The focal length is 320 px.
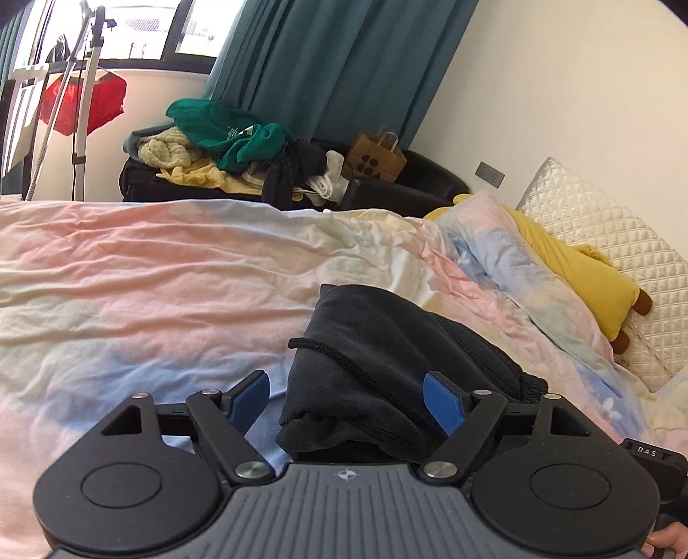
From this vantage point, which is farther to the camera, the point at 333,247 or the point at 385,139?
the point at 385,139

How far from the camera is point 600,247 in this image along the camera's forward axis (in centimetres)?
92.9

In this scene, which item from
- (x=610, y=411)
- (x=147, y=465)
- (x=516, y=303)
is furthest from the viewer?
(x=516, y=303)

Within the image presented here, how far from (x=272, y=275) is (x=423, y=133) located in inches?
69.26

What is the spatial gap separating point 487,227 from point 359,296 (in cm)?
73.5

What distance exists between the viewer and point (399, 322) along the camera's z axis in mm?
409

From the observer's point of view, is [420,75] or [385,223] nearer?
[385,223]

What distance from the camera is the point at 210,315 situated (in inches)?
15.79

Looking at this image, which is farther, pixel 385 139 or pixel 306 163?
pixel 385 139

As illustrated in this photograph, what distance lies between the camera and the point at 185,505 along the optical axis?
0.150 feet

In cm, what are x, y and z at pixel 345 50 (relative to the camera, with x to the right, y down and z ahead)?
(-1.6, -129.8, 129.3)

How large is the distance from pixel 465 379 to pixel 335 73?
1635 millimetres

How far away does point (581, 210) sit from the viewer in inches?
39.14

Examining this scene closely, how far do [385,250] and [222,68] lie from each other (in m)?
1.239

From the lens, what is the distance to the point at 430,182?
1.644 m

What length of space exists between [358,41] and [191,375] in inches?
70.37

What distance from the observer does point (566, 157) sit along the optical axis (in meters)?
1.092

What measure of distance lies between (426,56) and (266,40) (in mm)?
966

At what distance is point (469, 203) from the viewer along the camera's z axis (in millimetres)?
1081

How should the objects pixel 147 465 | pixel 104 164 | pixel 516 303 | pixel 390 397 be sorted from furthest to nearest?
1. pixel 104 164
2. pixel 516 303
3. pixel 390 397
4. pixel 147 465

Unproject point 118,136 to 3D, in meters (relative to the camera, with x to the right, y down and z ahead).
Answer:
(-1.163, -0.831, 1.150)

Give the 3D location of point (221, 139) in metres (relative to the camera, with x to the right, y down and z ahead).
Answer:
(-0.559, -0.710, 1.208)

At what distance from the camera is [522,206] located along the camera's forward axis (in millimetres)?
1215
